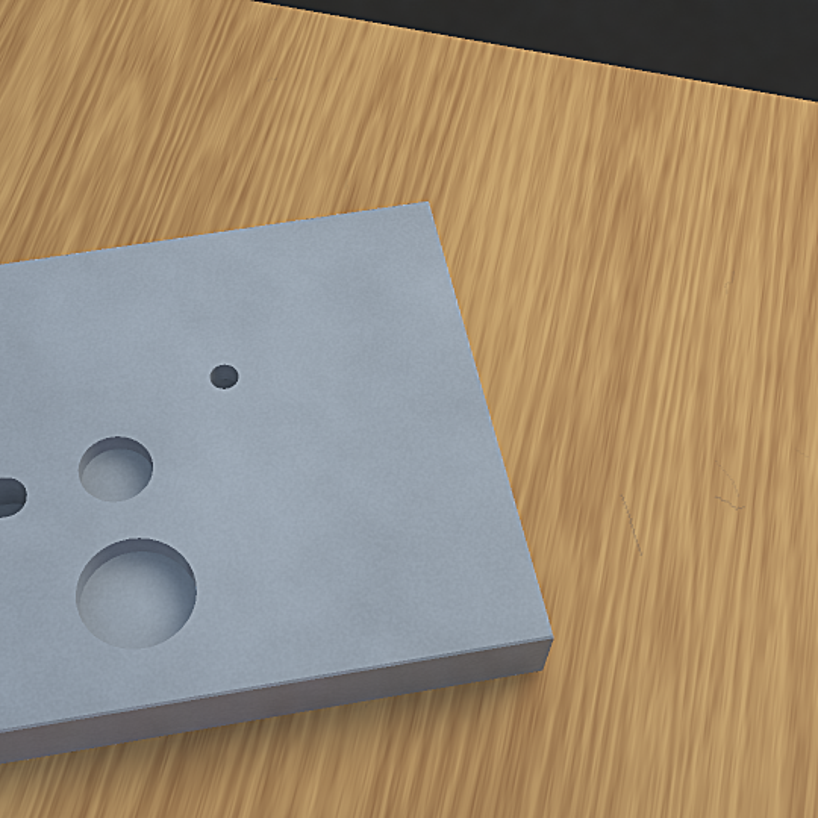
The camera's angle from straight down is 31 deg.
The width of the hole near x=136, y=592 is 2.6 centimetres.
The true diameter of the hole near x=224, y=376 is 0.7 centimetres.
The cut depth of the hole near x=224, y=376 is 0.6 centimetres.
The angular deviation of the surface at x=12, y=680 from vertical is 90 deg.
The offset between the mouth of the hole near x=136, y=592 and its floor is 0.7 centimetres.
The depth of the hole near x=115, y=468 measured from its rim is 0.6 centimetres.
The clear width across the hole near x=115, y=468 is 1.6 centimetres.
